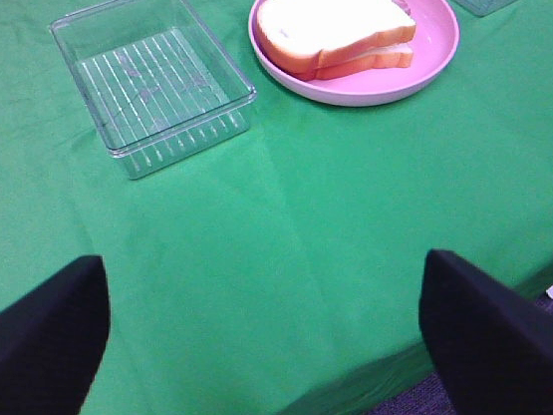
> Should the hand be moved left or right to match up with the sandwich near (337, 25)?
Right!
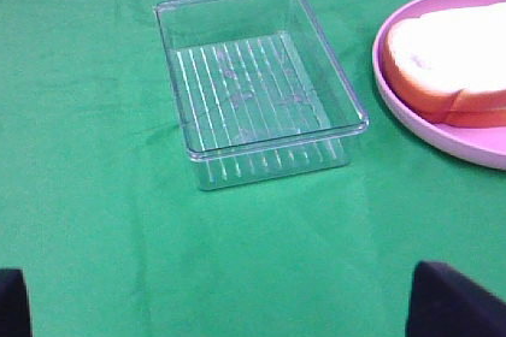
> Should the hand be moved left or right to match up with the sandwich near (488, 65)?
Right!
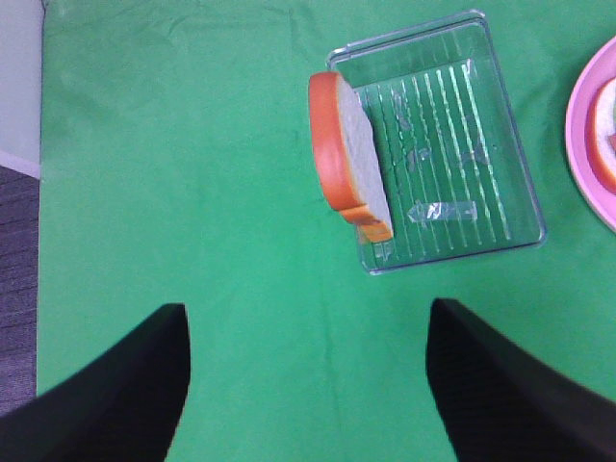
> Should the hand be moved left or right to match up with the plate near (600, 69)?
Right!
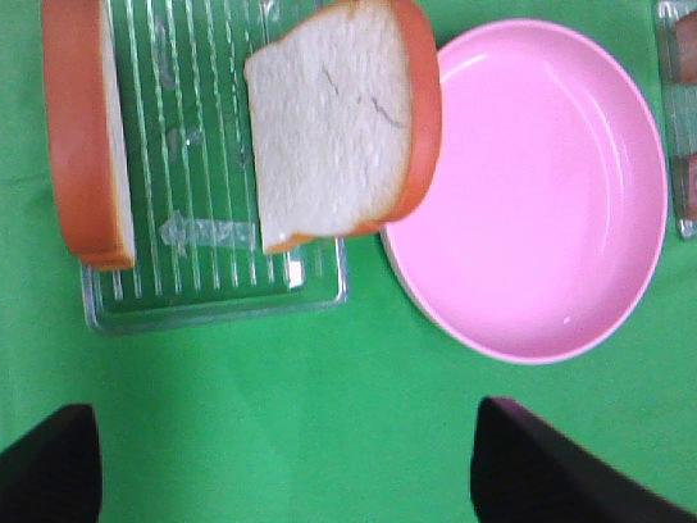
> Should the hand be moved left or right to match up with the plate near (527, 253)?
Right!
